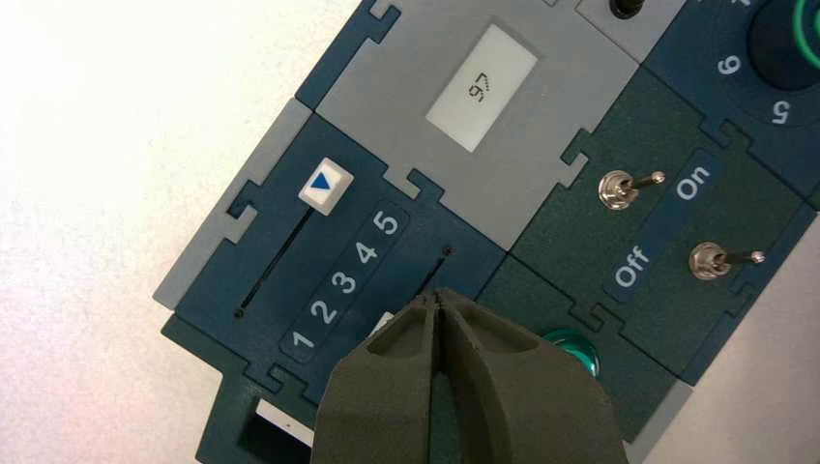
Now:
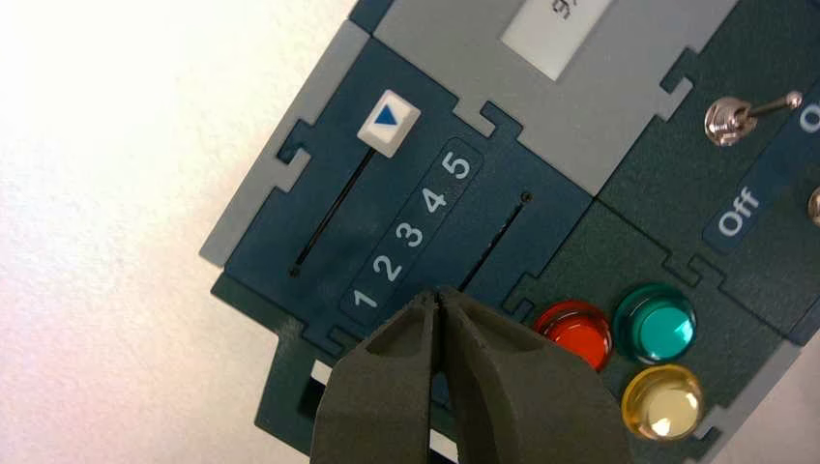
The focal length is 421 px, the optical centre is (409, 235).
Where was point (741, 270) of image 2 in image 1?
[637, 317]
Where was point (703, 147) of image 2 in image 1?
[599, 211]
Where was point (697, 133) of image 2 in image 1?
[593, 199]
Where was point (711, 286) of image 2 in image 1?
[611, 331]
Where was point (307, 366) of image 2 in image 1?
[248, 404]
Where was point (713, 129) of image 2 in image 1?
[605, 196]
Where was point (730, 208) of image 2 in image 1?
[624, 263]
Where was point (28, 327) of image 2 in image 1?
out of view
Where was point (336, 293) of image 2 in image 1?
[276, 334]
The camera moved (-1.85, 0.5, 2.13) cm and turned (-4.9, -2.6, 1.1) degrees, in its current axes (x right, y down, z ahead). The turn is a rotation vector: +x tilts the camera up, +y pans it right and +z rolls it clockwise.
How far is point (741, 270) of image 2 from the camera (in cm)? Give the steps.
Match in image 1: (637, 317)
Lens distortion: small
Corrected for the turn = (637, 317) rotated by (4.9, 2.6, -1.1) degrees = (660, 277)
Shift in x = 660 - 741 = -81 px
Pixels from centre = 660 - 409 = 251 px
Depth = (focal length · move right - pixels from centre · move ahead) / shift = (421 · (-1.85) - 251 · 2.13) / (-81) = (-778.85 - 534.63) / (-81) = -1313.48 / (-81) = 16.2 cm
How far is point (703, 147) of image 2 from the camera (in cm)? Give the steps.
Match in image 1: (599, 211)
Lens distortion: small
Corrected for the turn = (599, 211) rotated by (4.9, 2.6, -1.1) degrees = (623, 170)
Shift in x = 623 - 703 = -80 px
Pixels from centre = 623 - 409 = 214 px
Depth = (focal length · move right - pixels from centre · move ahead) / shift = (421 · (-1.85) - 214 · 2.13) / (-80) = (-778.85 - 455.82) / (-80) = -1234.67 / (-80) = 15.4 cm
